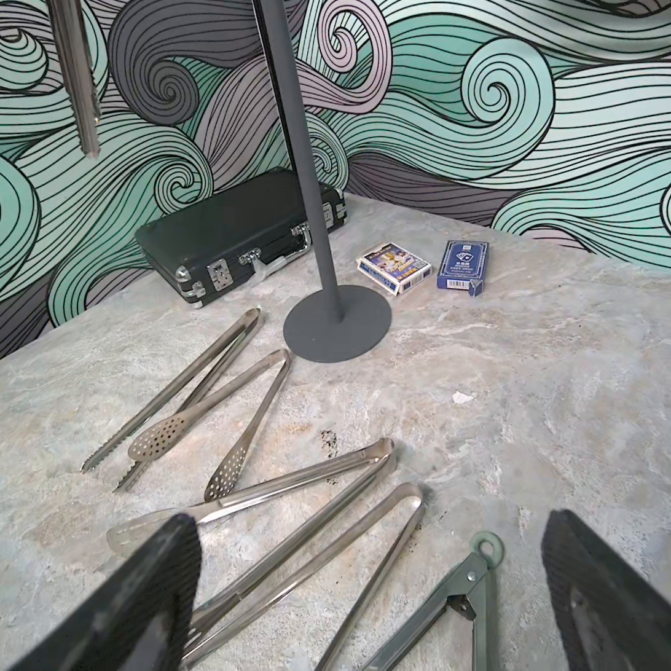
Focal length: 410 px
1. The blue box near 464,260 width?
About 6.3cm.
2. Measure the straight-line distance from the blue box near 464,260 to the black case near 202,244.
About 39.2cm.
